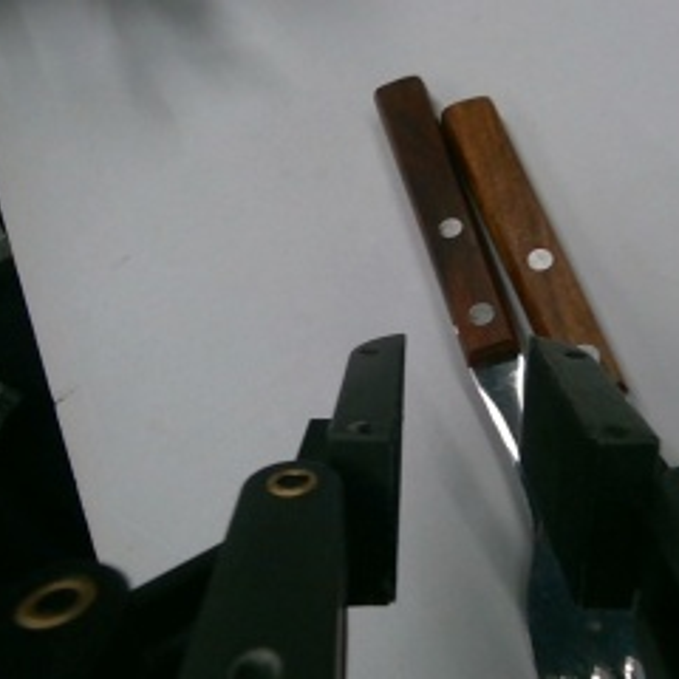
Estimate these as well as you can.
- What's the depth of the brown riveted handle at pixel 476,304 in this frame (metres)? A rough figure will do. Reply in plain English.
- Roughly 0.14 m.
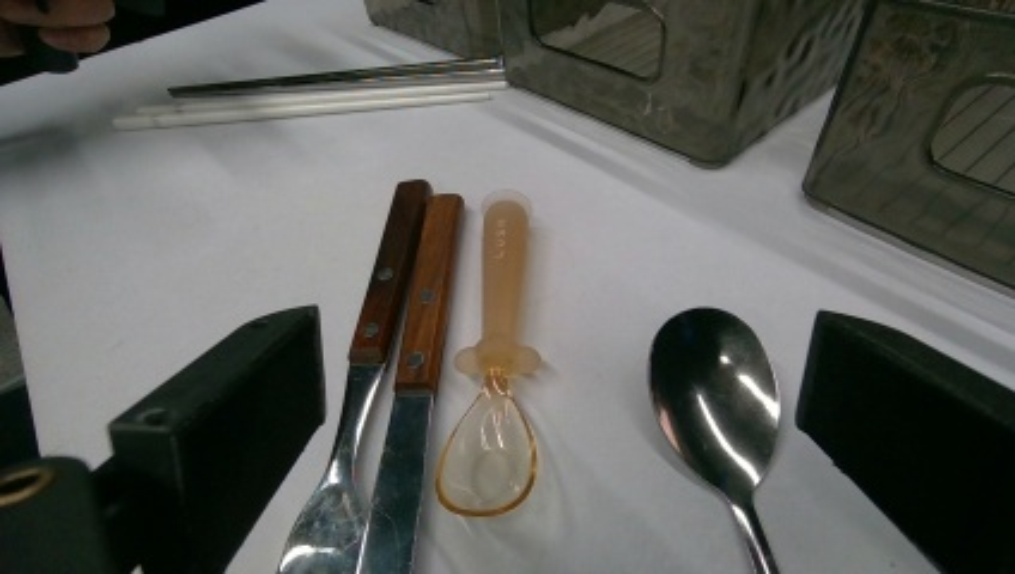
- What's the depth of the metal spoon at pixel 714,386 in this frame (metres)? A rough figure will do. Reply in plain English.
- Roughly 0.14 m.
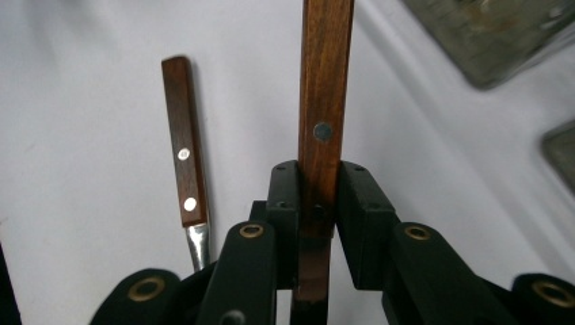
- What's the depth of the brown riveted handle at pixel 178,84 in this frame (metres)? A rough figure will do. Reply in plain English.
- Roughly 0.16 m.
